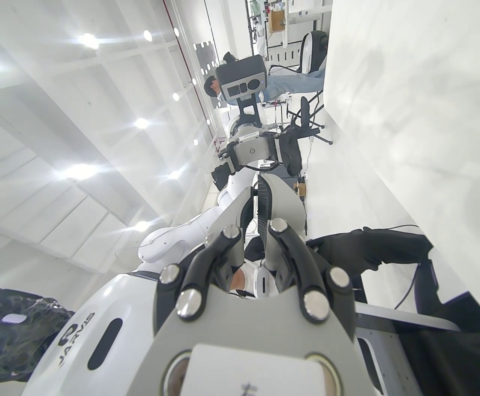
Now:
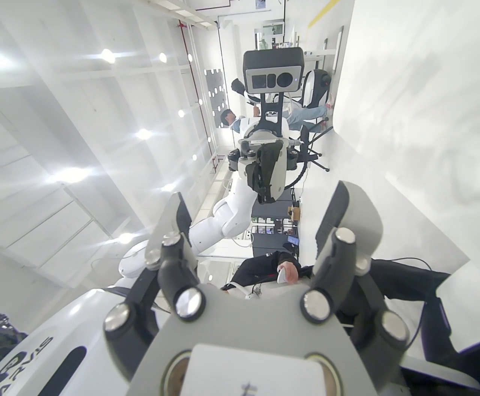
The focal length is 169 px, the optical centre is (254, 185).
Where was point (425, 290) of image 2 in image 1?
[419, 254]
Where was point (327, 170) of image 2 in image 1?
[330, 143]
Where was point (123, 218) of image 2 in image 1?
[136, 208]
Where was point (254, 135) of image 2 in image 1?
[239, 131]
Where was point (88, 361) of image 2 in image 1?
[124, 329]
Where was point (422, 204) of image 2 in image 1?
[388, 185]
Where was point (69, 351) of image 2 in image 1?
[109, 322]
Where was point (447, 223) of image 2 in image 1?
[404, 202]
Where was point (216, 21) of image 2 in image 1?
out of view
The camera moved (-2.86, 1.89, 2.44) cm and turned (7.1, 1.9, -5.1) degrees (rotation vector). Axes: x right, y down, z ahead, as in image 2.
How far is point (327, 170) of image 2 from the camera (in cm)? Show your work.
In image 1: (330, 143)
Lens distortion: small
Without the rotation = (330, 143) rotated by (-7.1, -1.9, 5.1) degrees = (324, 171)
Parallax in x = 324 - 327 = -3 px, too small to triangulate
Estimated depth ≈ 247.3 cm
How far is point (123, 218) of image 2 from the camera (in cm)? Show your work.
In image 1: (136, 208)
Lens distortion: small
Without the rotation = (136, 208) rotated by (-7.1, -1.9, 5.1) degrees = (122, 219)
Parallax in x = 122 - 123 = -1 px, too small to triangulate
Estimated depth ≈ 391.2 cm
